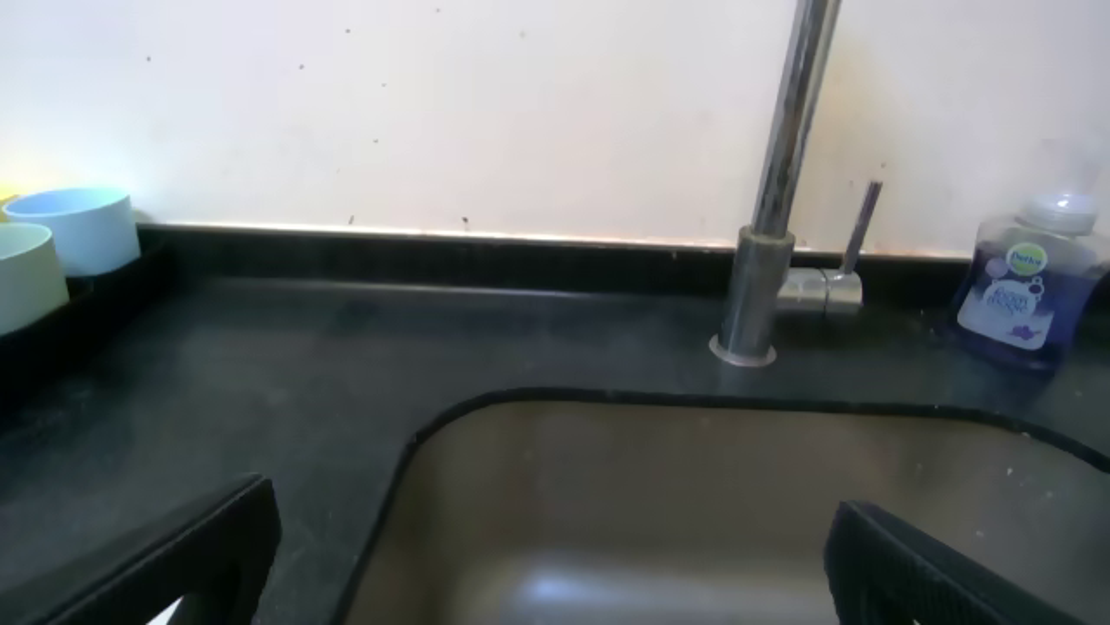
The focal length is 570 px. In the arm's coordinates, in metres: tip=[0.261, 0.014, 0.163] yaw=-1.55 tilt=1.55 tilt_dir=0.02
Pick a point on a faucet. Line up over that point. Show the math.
Faucet: pixel (772, 287)
Going straight down, the gripper lands: below the picture
Gap right in the picture ≈ 0.142 m
Gap up in the picture ≈ 0.275 m
Picture right, in the arm's axes = (cos(yaw), sin(yaw)) = (cos(-1.55), sin(-1.55)) = (0.021, -1.000)
Picture up, in the arm's axes = (-sin(yaw), cos(yaw)) = (1.000, 0.021)
Move = gap right * picture right + gap up * picture up = 0.142 * (0.021, -1.000) + 0.275 * (1.000, 0.021) = (0.278, -0.136) m
Goal = tip + move = (0.261, 0.014) + (0.278, -0.136) = (0.539, -0.122) m
Length of the move = sqrt(0.278^2 + (-0.136)^2) = 0.309 m
Already lined up (within 0.02 m)? 0.309 >= 0.02, so no
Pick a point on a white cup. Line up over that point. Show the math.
White cup: pixel (32, 280)
Going straight down, the gripper lands: below the picture
Gap right in the picture ≈ -0.335 m
Gap up in the picture ≈ 0.251 m
Picture right, in the arm's axes = (cos(yaw), sin(yaw)) = (cos(-1.55), sin(-1.55)) = (0.021, -1.000)
Picture up, in the arm's axes = (-sin(yaw), cos(yaw)) = (1.000, 0.021)
Move = gap right * picture right + gap up * picture up = -0.335 * (0.021, -1.000) + 0.251 * (1.000, 0.021) = (0.244, 0.340) m
Goal = tip + move = (0.261, 0.014) + (0.244, 0.340) = (0.505, 0.354) m
Length of the move = sqrt(0.244^2 + 0.340^2) = 0.418 m
Already lined up (within 0.02 m)? 0.418 >= 0.02, so no
